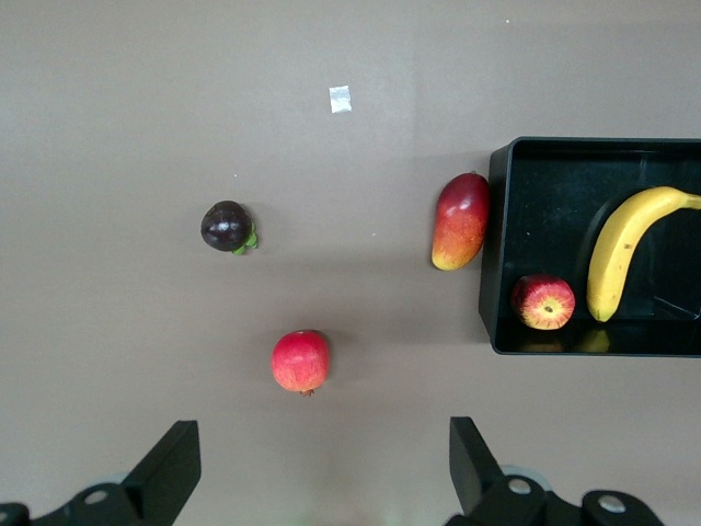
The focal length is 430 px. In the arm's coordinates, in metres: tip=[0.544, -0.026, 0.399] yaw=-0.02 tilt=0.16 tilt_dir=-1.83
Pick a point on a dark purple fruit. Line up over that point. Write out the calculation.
Dark purple fruit: at (227, 229)
Going straight down, the gripper lands at: (357, 239)
Offset right in the picture ≈ -0.153 m
Offset up in the picture ≈ 0.025 m
Picture right, in the arm's axes = (cos(yaw), sin(yaw)) = (cos(-0.02), sin(-0.02)) = (1.000, -0.020)
Picture up, in the arm's axes = (-sin(yaw), cos(yaw)) = (0.020, 1.000)
Move = offset right * picture right + offset up * picture up = -0.153 * (1.000, -0.020) + 0.025 * (0.020, 1.000) = (-0.152, 0.028) m
New position = tip + move = (0.544, -0.026) + (-0.152, 0.028) = (0.392, 0.002) m
Distance to move = sqrt((-0.152)^2 + 0.028^2) = 0.155 m
Lined up to begin with (within 0.02 m)? 0.155 >= 0.02, so no
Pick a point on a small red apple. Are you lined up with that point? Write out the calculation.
Small red apple: at (541, 296)
Going straight down, the gripper lands at: (357, 239)
Offset right in the picture ≈ 0.222 m
Offset up in the picture ≈ -0.064 m
Picture right, in the arm's axes = (cos(yaw), sin(yaw)) = (cos(-0.02), sin(-0.02)) = (1.000, -0.020)
Picture up, in the arm's axes = (-sin(yaw), cos(yaw)) = (0.020, 1.000)
Move = offset right * picture right + offset up * picture up = 0.222 * (1.000, -0.020) + (-0.064) * (0.020, 1.000) = (0.221, -0.068) m
New position = tip + move = (0.544, -0.026) + (0.221, -0.068) = (0.765, -0.094) m
Distance to move = sqrt(0.221^2 + (-0.068)^2) = 0.231 m
Lined up (within 0.02 m)? 0.231 >= 0.02, so no
